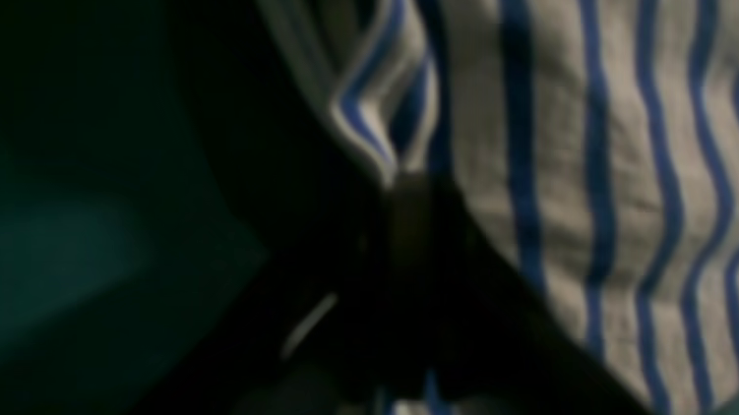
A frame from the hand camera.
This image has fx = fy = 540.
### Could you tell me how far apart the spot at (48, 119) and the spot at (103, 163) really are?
0.011 m

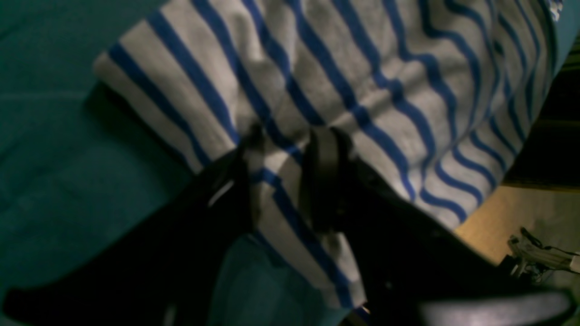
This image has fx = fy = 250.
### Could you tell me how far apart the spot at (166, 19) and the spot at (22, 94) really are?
0.062 m

